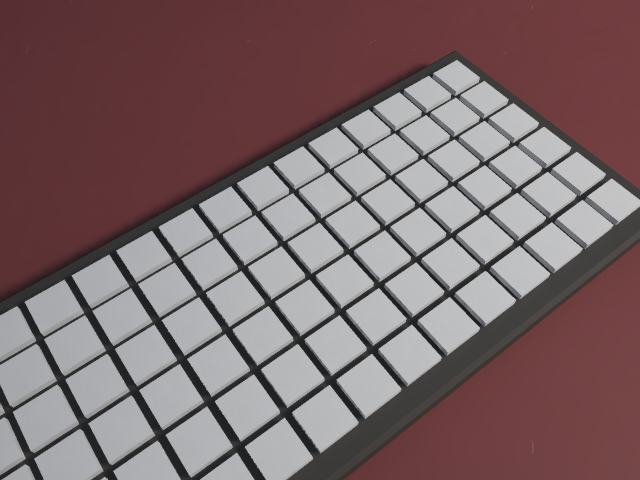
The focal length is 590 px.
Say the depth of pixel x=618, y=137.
The camera is 28.9 centimetres from pixel x=618, y=137.

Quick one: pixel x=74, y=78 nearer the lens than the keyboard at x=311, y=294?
no

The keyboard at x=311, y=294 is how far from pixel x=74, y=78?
Best guess: 19.0 centimetres.

